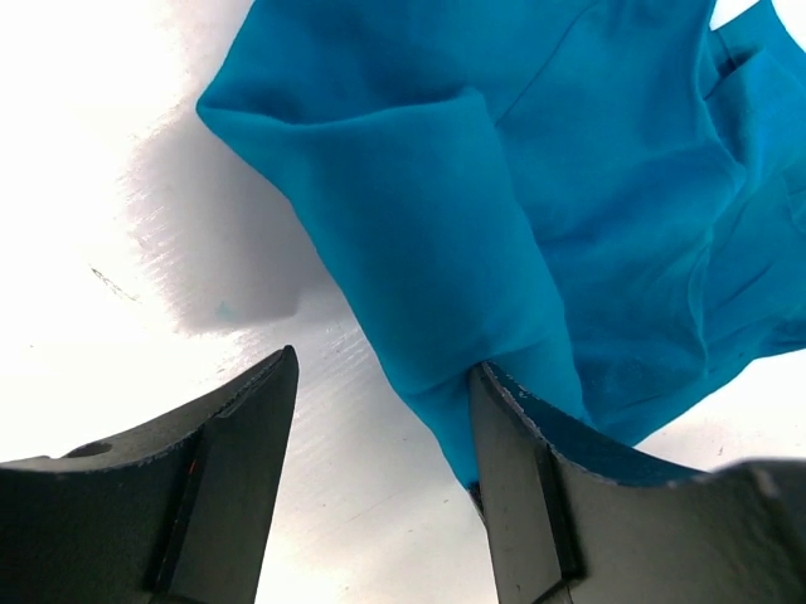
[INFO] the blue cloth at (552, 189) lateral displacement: 0.057 m to the right
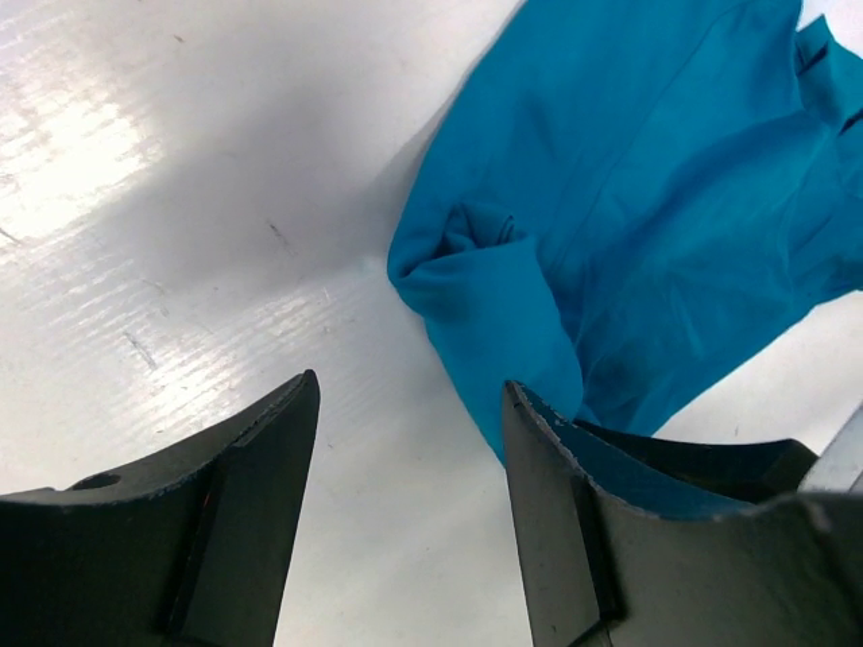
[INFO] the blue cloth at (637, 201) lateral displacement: 0.103 m to the right
